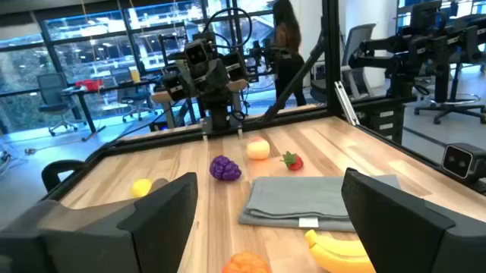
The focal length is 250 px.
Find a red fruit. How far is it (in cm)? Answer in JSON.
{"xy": [292, 160], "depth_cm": 48.4}
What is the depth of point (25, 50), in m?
4.099
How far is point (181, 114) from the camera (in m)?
2.695
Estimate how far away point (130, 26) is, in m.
4.087
